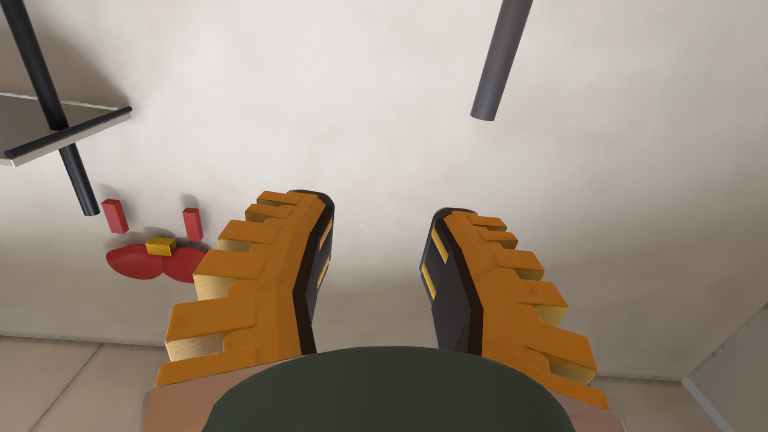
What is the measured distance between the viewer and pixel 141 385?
1.357 meters

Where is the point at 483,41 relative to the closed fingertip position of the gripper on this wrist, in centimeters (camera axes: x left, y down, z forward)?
(-27.2, -48.8, 75.7)

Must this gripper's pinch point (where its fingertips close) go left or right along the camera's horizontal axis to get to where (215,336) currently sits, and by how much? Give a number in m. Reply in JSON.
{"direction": "left", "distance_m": 0.031}

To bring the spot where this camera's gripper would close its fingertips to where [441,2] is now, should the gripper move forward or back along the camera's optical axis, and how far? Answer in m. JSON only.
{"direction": "forward", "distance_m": 0.708}

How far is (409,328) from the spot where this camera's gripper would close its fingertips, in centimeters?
147.0

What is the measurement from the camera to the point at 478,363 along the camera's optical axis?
0.147ft

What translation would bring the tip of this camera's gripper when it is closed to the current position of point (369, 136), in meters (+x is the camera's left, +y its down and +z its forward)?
(0.044, -0.262, 0.888)

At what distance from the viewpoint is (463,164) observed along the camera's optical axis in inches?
41.89

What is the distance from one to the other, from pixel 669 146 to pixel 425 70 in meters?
0.847

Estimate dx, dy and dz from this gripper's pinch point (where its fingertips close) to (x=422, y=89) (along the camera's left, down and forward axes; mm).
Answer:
(-114, -381, 819)

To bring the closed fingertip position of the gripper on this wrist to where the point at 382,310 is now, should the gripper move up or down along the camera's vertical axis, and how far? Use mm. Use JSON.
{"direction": "down", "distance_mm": 406}

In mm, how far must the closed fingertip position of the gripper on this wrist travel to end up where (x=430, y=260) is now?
19

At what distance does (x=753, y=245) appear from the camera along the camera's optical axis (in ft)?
4.201

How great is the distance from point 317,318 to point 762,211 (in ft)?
5.865

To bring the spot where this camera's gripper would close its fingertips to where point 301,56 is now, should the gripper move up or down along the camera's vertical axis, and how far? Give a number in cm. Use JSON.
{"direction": "up", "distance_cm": 45.1}

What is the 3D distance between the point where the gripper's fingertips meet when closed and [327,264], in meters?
0.021

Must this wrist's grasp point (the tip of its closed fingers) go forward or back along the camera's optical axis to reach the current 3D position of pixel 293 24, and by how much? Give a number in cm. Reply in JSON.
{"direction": "forward", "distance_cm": 72.5}

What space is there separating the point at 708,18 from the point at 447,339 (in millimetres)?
1275

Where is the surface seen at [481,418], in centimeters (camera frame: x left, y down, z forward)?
(-1.2, 2.4, 3.8)

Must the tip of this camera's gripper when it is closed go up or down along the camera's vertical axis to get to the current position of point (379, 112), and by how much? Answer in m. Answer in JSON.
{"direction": "up", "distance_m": 0.325}
